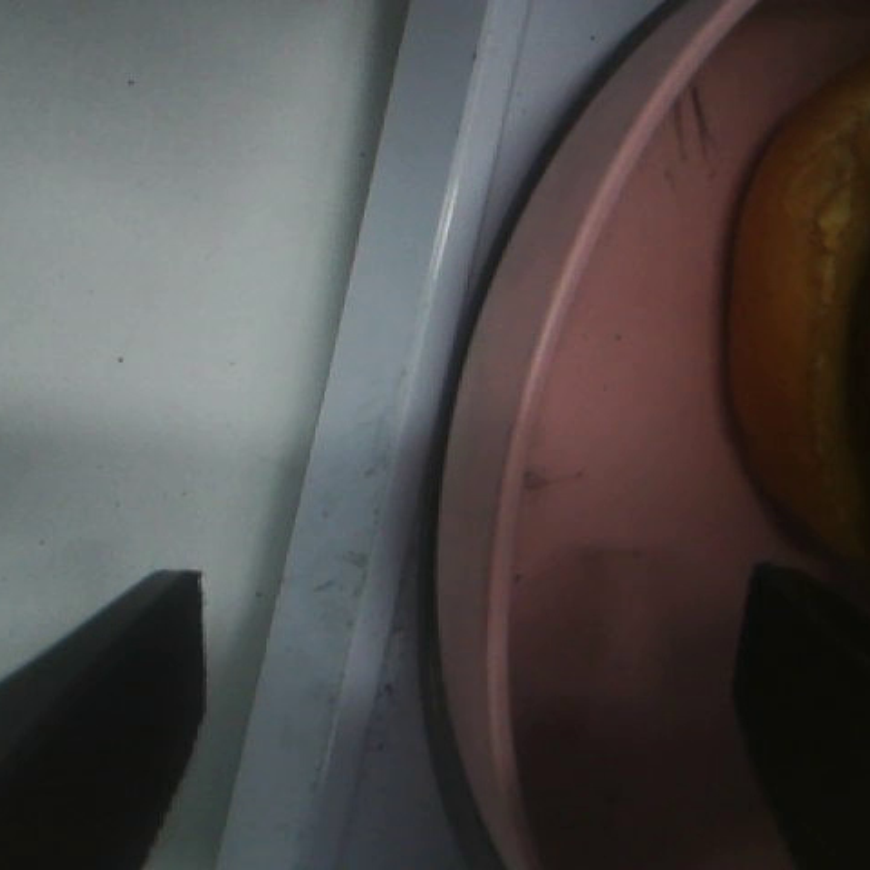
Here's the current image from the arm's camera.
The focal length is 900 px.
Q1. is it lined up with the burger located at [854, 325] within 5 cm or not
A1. no

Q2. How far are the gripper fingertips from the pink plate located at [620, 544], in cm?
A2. 6.9

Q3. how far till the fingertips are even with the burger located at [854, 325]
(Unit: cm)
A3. 6.3

